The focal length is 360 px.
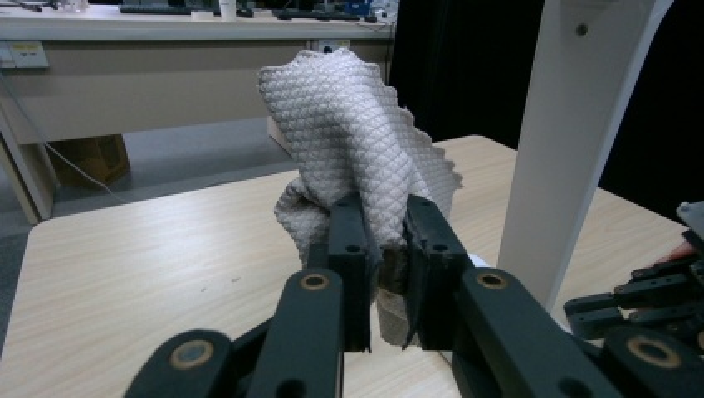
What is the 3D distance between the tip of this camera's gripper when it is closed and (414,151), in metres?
0.035

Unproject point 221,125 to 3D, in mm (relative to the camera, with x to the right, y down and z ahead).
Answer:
(-910, -524, 2520)

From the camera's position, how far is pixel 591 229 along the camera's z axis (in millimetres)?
511

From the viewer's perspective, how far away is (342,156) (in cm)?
10.7

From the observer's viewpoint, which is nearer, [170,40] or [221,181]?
[170,40]

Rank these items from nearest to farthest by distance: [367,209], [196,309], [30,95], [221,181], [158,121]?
[367,209] → [196,309] → [30,95] → [158,121] → [221,181]

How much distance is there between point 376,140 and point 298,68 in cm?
3.9

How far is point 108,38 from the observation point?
1.266m

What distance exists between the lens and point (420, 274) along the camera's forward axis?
82mm

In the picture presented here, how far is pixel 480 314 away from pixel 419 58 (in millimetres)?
1722

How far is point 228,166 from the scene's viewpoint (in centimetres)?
200.4

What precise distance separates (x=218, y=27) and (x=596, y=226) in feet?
4.766

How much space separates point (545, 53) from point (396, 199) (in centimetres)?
10.5

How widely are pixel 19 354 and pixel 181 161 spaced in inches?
74.30

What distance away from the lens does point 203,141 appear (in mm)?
2272

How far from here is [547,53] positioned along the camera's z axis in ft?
0.486

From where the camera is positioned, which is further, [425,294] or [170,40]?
[170,40]

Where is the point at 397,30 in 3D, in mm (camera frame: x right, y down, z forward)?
(198, -729, 1545)

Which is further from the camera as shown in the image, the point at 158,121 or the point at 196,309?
the point at 158,121

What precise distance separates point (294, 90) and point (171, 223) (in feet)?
1.337

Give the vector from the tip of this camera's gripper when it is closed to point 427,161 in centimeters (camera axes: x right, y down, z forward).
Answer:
(2.0, -2.2, 2.7)

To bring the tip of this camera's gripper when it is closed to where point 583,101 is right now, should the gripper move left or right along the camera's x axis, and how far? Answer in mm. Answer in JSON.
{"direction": "right", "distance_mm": 82}

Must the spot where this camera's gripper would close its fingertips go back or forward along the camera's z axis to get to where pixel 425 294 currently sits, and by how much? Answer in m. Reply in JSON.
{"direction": "back", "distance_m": 0.034}

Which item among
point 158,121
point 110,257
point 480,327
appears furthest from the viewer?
point 158,121

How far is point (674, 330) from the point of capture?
26.7 centimetres

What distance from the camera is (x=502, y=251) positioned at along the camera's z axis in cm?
22.2

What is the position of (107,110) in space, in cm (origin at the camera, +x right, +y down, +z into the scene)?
(-95.1, -34.9, 139.1)
